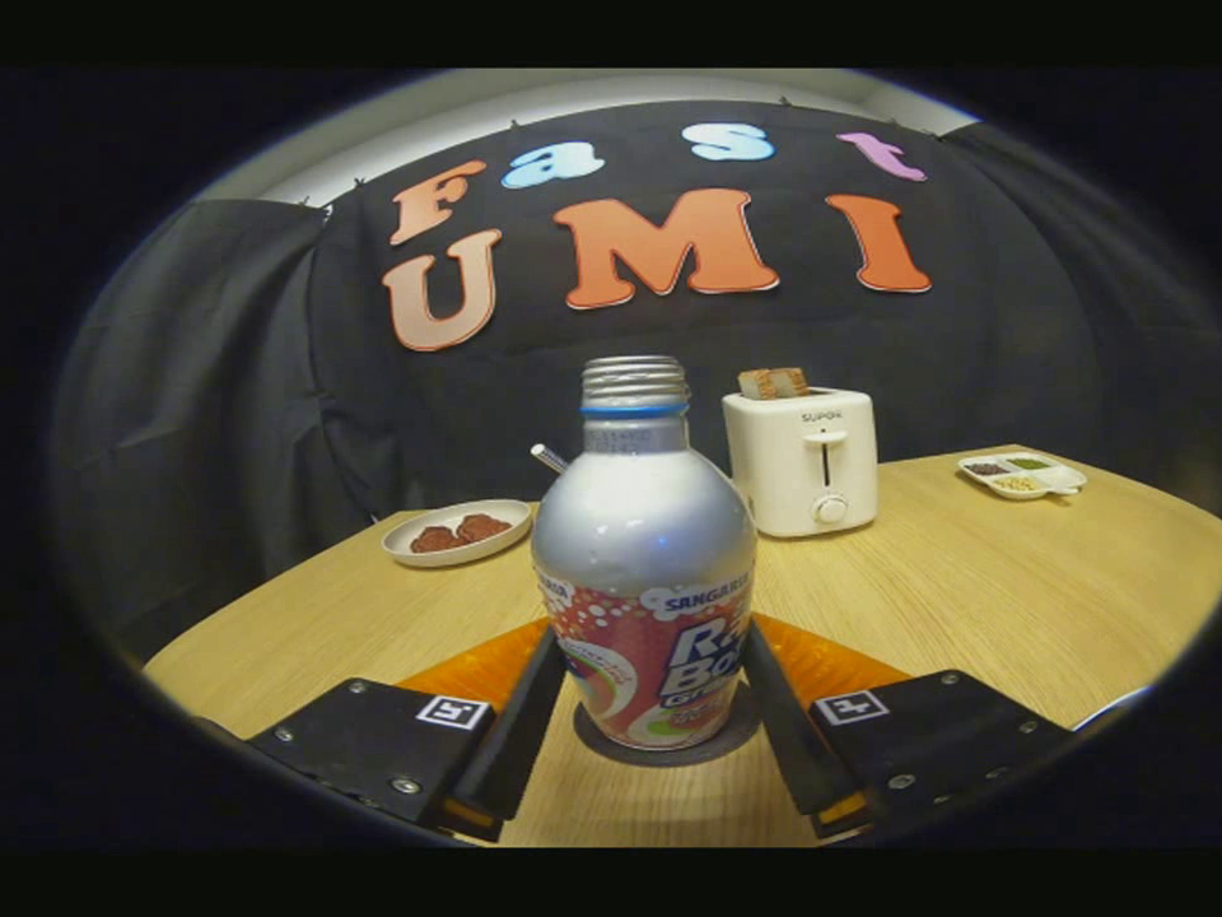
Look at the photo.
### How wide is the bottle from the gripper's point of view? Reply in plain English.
The span of the bottle from edge to edge is 6 cm.

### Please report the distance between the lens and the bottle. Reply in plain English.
The image puts the bottle at a depth of 10 cm.

